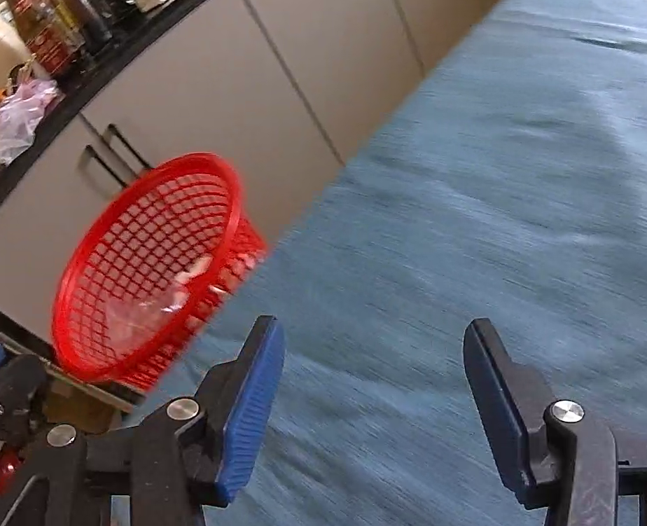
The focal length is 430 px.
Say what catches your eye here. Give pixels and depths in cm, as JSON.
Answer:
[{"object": "blue tablecloth", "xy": [589, 187], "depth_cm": 17.6}]

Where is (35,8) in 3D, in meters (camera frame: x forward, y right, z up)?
(0.601, -0.598, 0.475)

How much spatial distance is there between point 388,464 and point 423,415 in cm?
2.4

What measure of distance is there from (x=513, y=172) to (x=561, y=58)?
11.0 centimetres

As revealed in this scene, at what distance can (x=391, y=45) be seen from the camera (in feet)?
3.365

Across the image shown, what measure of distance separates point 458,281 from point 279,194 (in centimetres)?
85.1

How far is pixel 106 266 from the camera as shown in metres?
0.381

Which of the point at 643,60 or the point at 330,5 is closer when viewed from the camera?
the point at 643,60

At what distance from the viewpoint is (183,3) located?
25.76 inches

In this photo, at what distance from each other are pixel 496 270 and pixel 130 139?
72.7 cm

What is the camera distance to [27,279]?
67.9 centimetres

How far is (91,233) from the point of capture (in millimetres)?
368

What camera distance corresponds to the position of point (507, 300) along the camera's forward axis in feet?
0.555

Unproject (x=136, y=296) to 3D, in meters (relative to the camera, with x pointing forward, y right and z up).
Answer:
(0.407, -0.189, -0.037)

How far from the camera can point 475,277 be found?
0.597ft

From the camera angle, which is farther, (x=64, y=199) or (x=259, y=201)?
(x=259, y=201)

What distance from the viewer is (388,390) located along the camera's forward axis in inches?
6.78

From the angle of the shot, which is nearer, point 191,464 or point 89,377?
point 191,464
